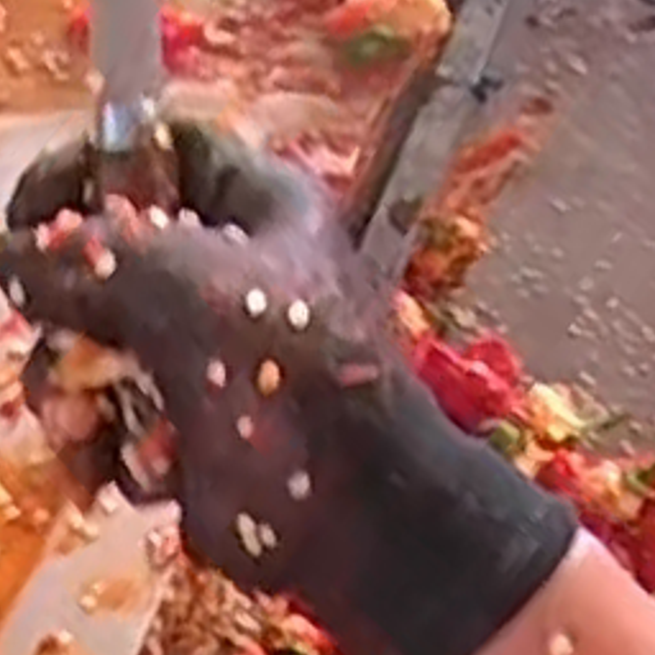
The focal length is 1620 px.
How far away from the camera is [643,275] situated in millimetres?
1107

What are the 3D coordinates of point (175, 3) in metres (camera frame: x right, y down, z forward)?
(-0.061, -0.131, 0.650)

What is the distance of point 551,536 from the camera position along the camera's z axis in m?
0.348

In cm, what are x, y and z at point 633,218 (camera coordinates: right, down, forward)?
(20.8, -7.5, 113.0)

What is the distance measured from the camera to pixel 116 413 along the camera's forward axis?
36.5 cm

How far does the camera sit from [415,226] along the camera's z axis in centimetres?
105.8

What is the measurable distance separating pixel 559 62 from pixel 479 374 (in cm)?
28.7

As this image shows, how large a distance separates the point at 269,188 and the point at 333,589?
0.090m

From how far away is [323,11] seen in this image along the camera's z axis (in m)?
0.637

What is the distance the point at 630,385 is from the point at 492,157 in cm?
18.8

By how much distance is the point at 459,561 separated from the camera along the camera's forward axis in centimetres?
34.4

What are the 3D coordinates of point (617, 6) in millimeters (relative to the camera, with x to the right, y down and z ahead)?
(218, -243, 1240)

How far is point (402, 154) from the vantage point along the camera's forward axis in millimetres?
1076

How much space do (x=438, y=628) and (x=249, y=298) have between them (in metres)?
0.080

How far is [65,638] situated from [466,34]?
2.461ft

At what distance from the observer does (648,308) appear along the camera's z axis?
3.600ft

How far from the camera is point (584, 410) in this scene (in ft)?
3.393

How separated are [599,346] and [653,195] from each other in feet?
0.433
